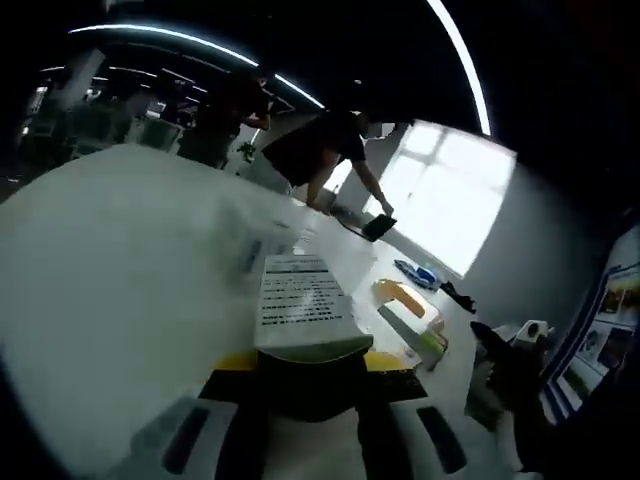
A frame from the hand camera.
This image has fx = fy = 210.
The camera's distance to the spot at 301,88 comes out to 3.5m.
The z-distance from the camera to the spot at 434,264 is 2.3m.
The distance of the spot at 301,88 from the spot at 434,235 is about 3.9m.
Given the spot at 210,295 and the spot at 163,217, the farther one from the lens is the spot at 163,217.
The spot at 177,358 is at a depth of 0.1m.
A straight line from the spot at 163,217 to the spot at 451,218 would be 2.8m long.
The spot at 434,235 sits 2.4m from the camera.
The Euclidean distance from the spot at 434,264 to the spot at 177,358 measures 2.7m.
